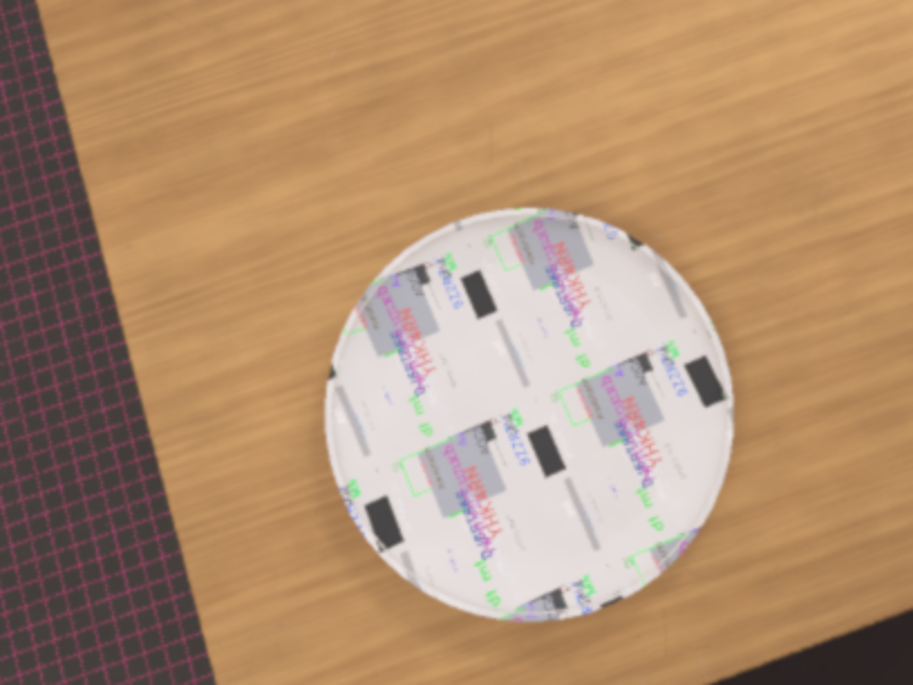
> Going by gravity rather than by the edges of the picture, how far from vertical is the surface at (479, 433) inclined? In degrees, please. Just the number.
90
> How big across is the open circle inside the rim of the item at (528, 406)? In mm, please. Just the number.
258
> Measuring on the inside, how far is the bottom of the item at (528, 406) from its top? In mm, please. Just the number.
14
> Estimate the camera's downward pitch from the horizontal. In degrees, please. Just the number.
83
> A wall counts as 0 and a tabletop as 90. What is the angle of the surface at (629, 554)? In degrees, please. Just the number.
69
